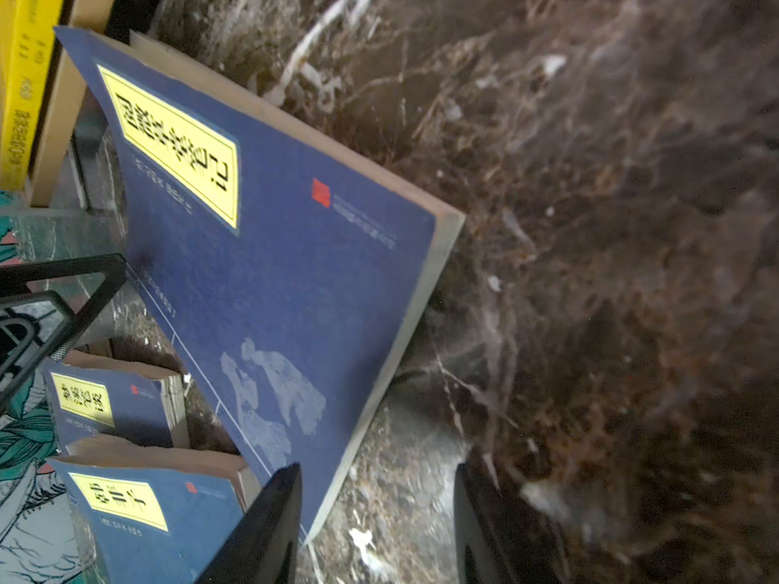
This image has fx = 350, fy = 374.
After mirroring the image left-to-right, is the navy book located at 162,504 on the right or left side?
right
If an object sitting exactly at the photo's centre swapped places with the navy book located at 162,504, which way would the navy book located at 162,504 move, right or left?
right
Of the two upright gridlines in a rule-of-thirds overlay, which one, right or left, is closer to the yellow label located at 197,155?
left
